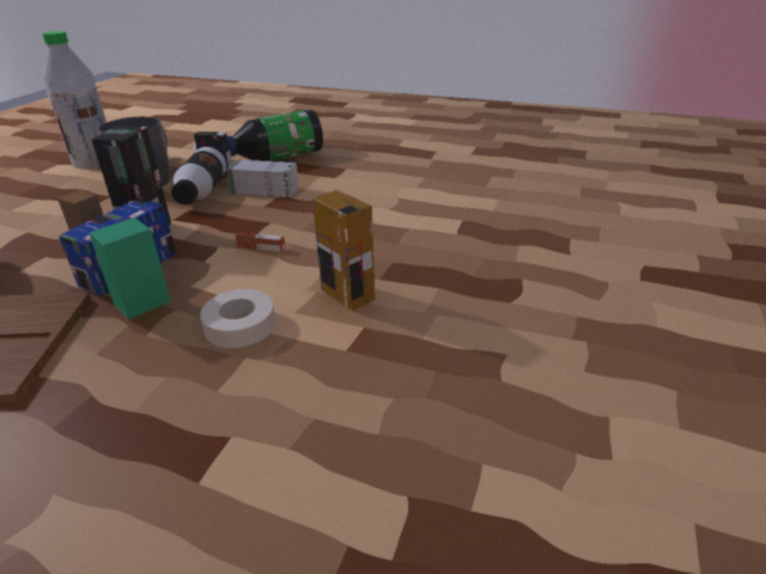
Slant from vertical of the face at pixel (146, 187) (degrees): 0
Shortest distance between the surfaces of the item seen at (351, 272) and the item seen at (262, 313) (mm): 57
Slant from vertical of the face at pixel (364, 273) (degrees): 0
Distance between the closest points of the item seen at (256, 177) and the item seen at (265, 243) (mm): 132
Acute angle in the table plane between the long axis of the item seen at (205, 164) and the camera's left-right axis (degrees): 88
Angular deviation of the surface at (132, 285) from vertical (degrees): 0
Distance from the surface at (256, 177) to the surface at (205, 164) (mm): 70
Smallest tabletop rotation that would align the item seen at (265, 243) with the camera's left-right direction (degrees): 13
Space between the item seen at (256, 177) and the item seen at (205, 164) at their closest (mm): 17
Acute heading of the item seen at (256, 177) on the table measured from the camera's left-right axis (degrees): 11
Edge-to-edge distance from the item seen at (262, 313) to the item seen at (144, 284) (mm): 54
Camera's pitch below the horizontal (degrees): 33
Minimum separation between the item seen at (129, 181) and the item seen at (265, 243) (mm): 104
